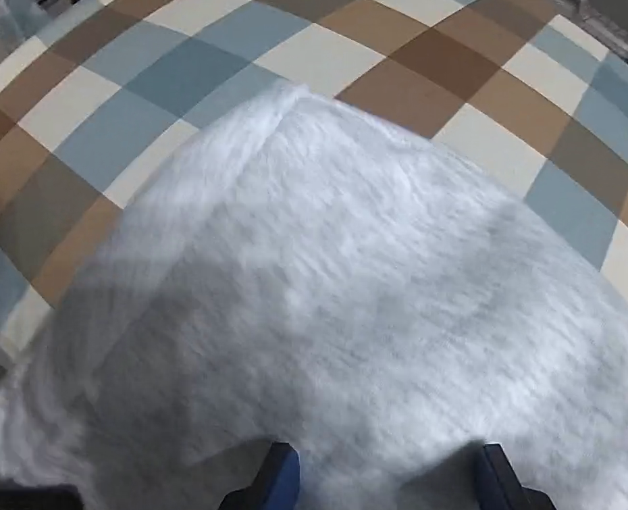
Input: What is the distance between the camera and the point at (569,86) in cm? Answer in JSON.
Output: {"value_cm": 27.4}
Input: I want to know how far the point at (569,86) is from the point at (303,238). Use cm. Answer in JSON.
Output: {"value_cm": 27.9}
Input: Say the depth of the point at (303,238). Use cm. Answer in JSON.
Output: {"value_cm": 14.5}
